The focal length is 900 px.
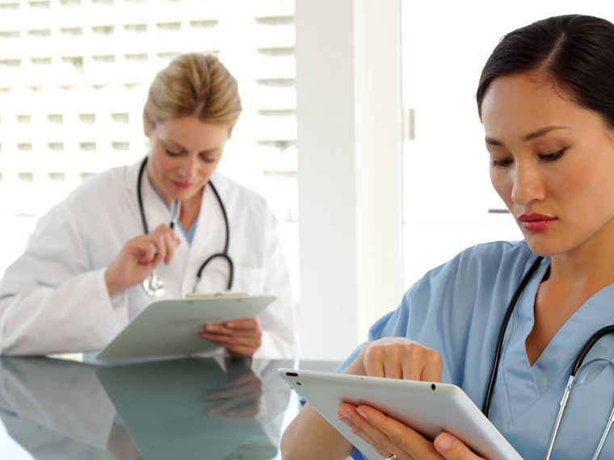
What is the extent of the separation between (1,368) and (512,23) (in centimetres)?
197

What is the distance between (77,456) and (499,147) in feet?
2.61

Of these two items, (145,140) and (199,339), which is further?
(145,140)

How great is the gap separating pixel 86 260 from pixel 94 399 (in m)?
0.69

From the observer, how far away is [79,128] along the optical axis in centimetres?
370

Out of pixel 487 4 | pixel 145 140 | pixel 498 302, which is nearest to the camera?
pixel 498 302

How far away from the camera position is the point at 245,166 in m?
3.42

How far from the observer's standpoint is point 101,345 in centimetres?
224

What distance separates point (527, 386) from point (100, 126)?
278 centimetres

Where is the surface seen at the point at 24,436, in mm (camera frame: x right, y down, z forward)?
(-471, 345, 1529)

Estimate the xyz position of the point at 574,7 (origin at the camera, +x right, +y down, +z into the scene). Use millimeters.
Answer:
(881, -733, 2922)

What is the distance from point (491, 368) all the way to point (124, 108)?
2.65 m

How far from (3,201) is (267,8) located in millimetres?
1460

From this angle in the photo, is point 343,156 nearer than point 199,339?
No

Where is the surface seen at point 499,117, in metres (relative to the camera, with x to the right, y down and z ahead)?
(0.25, -0.15, 1.15)

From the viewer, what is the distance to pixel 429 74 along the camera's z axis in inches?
124

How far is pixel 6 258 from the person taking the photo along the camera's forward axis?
3913mm

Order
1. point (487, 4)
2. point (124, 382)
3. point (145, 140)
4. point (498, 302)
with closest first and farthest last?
point (498, 302)
point (124, 382)
point (487, 4)
point (145, 140)

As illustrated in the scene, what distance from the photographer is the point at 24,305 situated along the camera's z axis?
2.22 metres

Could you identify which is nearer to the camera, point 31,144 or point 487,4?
point 487,4

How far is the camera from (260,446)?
1427 mm

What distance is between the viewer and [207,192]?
2.52 m

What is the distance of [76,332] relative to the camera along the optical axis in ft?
7.22
